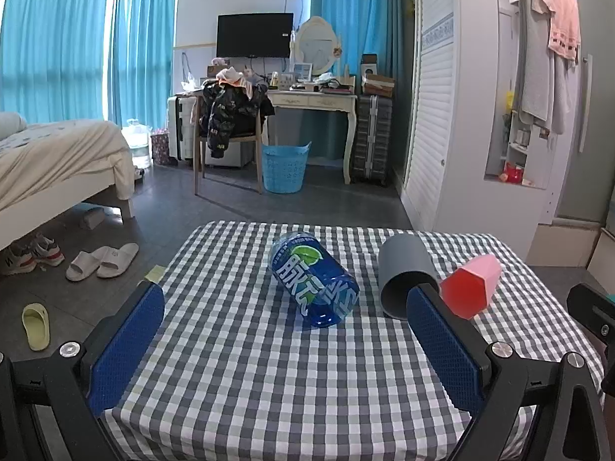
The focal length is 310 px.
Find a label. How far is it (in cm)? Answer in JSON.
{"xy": [314, 279], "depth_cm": 29.5}
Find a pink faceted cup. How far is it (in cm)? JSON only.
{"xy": [469, 286], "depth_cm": 30.1}
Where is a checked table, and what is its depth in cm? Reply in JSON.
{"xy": [296, 365], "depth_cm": 25.9}
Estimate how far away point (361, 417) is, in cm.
20.2
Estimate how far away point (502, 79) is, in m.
0.99
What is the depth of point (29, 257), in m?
1.05
